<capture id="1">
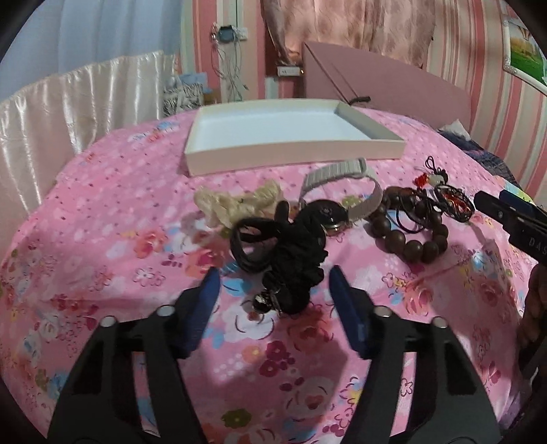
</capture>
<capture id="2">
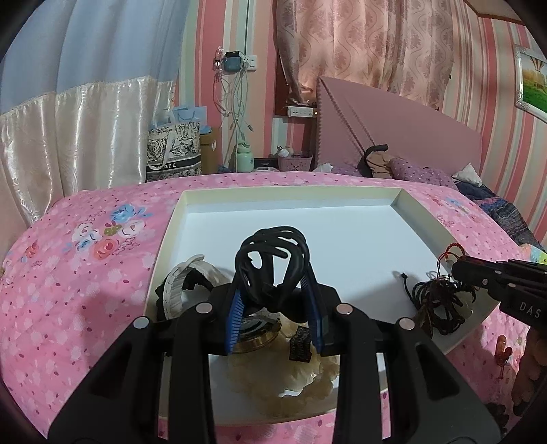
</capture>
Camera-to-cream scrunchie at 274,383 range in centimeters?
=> 10.5 centimeters
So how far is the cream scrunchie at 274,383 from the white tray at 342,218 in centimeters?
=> 21.4 centimeters
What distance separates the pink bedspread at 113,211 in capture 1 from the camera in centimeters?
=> 19.8 centimeters
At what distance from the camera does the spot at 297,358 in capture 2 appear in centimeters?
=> 10.9 centimeters
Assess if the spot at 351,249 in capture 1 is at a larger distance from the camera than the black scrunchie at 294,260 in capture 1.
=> yes
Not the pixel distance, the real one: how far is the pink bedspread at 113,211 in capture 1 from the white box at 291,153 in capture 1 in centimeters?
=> 22.9 centimeters
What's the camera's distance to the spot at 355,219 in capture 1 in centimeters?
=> 17.7 centimeters
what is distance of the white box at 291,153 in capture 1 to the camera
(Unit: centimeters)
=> 25.0 centimeters
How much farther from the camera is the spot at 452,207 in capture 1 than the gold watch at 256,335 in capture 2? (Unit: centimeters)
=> 7.7 centimeters
